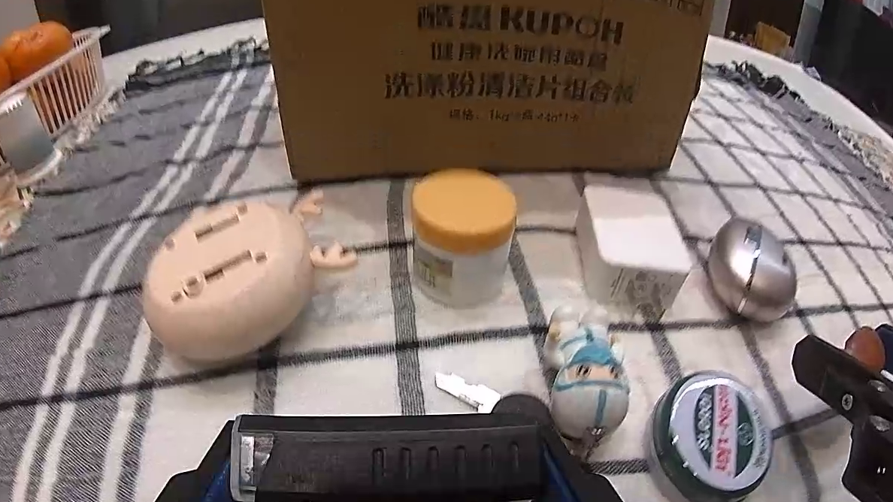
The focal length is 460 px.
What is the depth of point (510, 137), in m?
0.22
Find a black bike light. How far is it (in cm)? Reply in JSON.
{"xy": [390, 461], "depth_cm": 9.4}
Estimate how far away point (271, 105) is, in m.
0.32
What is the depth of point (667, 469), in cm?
12.1
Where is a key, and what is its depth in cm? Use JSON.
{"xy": [465, 390], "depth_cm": 15.8}
